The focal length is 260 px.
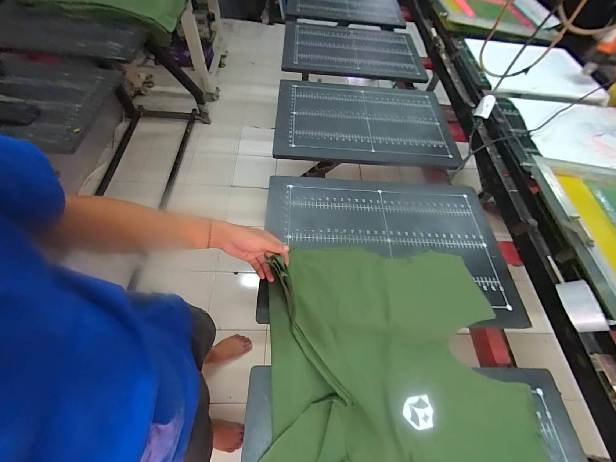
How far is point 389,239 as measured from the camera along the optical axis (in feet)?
2.167

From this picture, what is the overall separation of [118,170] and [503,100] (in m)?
2.067

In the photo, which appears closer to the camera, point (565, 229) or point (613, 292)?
point (613, 292)

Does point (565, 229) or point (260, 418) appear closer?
point (260, 418)

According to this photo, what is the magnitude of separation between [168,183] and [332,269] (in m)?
1.586

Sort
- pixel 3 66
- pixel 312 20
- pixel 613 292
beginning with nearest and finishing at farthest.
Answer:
1. pixel 613 292
2. pixel 3 66
3. pixel 312 20

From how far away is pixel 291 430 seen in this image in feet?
1.418

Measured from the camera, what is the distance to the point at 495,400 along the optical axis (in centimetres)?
48.8

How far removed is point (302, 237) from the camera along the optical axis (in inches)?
25.14

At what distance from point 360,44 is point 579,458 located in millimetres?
1338

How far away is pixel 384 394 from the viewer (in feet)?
1.546

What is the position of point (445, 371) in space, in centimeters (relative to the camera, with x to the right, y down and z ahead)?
(27.1, 27.6, 51.5)

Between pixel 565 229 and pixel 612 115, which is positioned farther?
pixel 612 115

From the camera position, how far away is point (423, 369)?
0.509m

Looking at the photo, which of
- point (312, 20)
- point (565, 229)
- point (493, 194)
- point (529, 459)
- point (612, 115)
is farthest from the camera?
point (493, 194)

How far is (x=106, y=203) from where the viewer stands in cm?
40.6

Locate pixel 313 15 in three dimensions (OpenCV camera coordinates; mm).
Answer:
(25, -996, 1213)

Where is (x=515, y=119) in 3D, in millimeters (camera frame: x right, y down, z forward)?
(757, -405, 954)

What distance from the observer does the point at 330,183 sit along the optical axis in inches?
28.75

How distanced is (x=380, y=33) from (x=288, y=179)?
2.971 feet

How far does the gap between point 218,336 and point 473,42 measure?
5.771 feet

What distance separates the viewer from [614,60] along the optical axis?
3.143ft

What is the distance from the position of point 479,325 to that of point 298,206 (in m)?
0.492
